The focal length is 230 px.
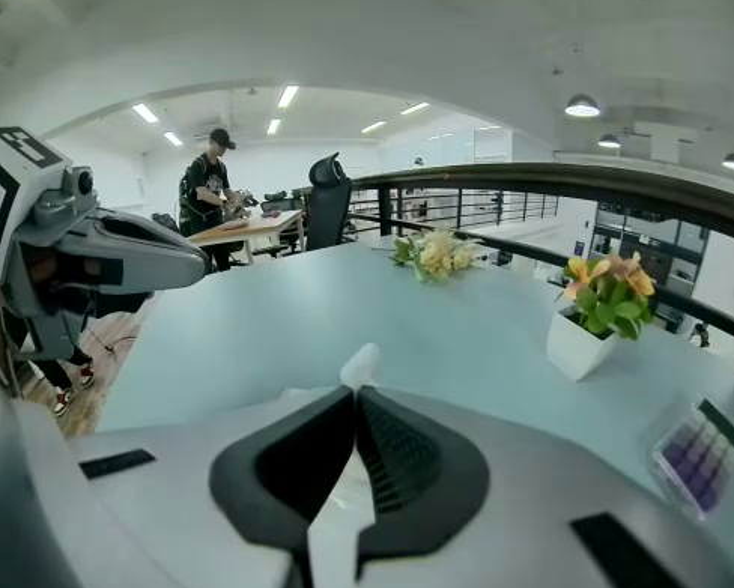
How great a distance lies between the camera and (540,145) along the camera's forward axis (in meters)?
3.81

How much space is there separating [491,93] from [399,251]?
411.5 cm

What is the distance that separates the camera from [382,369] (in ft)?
0.83

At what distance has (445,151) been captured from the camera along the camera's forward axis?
15.173ft

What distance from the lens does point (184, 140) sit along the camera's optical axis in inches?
148.47

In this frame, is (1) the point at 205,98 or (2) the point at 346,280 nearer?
(2) the point at 346,280

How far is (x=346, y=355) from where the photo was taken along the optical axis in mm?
277

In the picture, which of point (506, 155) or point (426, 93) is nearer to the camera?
point (426, 93)

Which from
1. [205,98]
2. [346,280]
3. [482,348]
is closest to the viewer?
[482,348]

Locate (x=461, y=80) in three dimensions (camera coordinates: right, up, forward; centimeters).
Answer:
(137.2, 302.1, 233.7)

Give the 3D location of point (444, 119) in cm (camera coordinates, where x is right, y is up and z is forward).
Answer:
(185.9, 408.5, 436.6)

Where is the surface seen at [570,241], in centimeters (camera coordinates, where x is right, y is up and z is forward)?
(519.6, 126.0, 457.9)

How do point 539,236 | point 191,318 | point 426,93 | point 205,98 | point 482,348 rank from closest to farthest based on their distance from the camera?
1. point 482,348
2. point 191,318
3. point 426,93
4. point 205,98
5. point 539,236

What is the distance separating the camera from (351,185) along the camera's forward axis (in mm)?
1027

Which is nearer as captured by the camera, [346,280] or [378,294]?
[378,294]

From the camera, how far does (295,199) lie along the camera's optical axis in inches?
123.44

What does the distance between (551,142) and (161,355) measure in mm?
6620

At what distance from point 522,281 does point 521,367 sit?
0.28 m

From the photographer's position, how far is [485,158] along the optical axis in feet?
13.69

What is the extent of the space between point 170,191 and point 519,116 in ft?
25.25

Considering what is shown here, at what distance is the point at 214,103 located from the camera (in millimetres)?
3028

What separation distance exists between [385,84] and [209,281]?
3.14 meters

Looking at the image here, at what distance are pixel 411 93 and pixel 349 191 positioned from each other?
264.6 centimetres
